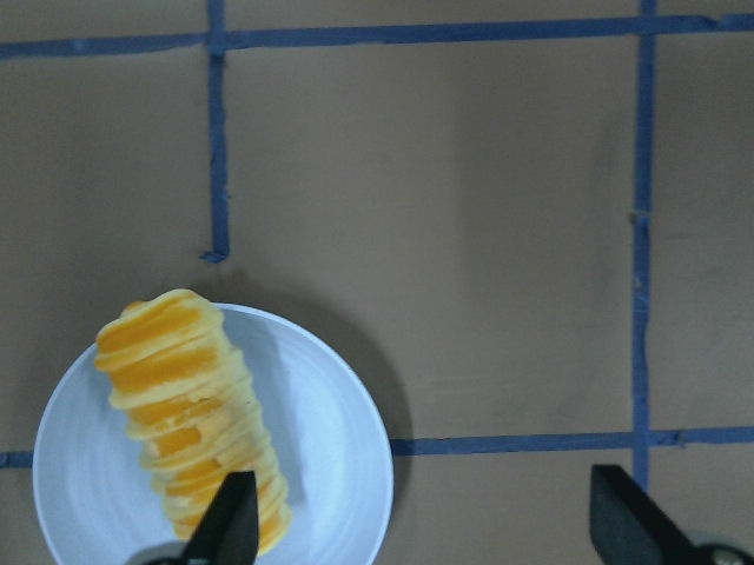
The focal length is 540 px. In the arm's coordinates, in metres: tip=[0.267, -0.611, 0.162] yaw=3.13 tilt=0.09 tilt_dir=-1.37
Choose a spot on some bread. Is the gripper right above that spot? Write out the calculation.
Bread: at (194, 417)
Going straight down, the gripper lands at: (406, 380)
Gap right in the picture ≈ -0.105 m
Gap up in the picture ≈ -0.006 m
Picture right, in the arm's axes = (cos(yaw), sin(yaw)) = (cos(3.13), sin(3.13)) = (-1.000, 0.012)
Picture up, in the arm's axes = (-sin(yaw), cos(yaw)) = (-0.012, -1.000)
Move = gap right · picture right + gap up · picture up = -0.105 · (-1.000, 0.012) + (-0.006) · (-0.012, -1.000) = (0.105, 0.005) m
Target = tip + move = (0.267, -0.611) + (0.105, 0.005) = (0.372, -0.606) m
Length of the move = √(0.105² + 0.005²) = 0.105 m
Lined up (within 0.02 m)? 0.105 ≥ 0.02, so no
